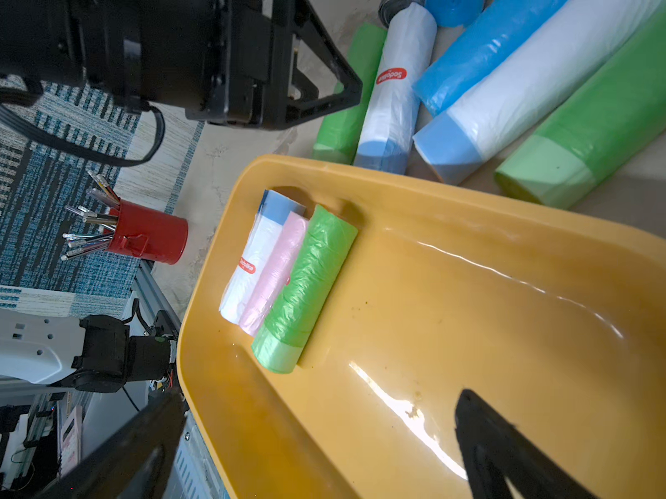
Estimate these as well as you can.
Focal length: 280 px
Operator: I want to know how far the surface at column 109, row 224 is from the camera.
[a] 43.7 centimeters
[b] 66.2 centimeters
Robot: [a] 43.7 centimeters
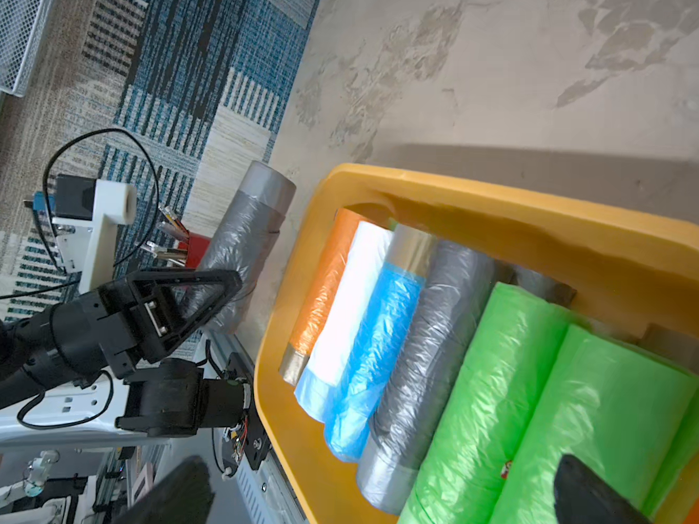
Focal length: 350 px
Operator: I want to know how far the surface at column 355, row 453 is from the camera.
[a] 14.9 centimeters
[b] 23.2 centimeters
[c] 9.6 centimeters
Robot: [b] 23.2 centimeters
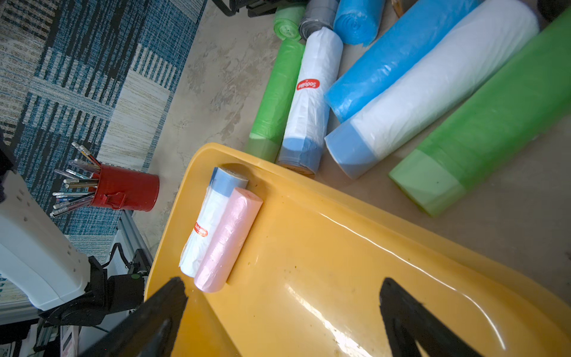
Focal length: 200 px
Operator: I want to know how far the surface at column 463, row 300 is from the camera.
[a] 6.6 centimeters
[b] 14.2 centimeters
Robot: [b] 14.2 centimeters
